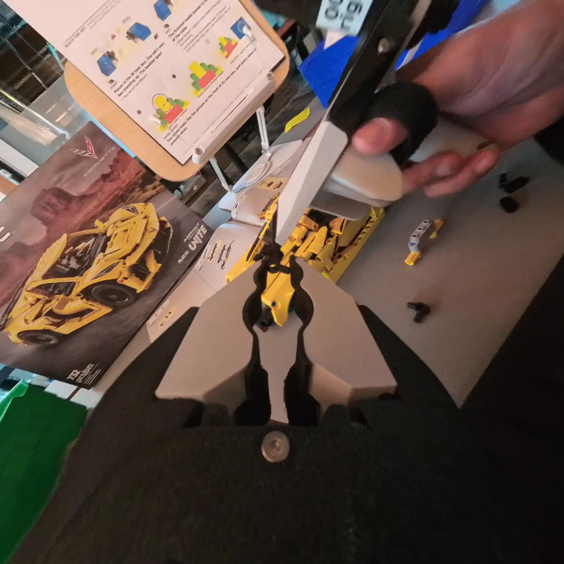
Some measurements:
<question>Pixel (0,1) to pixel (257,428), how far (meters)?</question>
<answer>5.425 meters</answer>
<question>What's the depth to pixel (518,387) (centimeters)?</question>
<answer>11.5 centimeters</answer>
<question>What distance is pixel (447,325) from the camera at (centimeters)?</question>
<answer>16.5 centimeters</answer>
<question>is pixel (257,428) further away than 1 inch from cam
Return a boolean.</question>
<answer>True</answer>
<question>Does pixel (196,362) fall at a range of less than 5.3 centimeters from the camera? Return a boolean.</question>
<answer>False</answer>
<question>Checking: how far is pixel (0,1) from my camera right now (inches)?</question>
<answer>109.4 inches</answer>
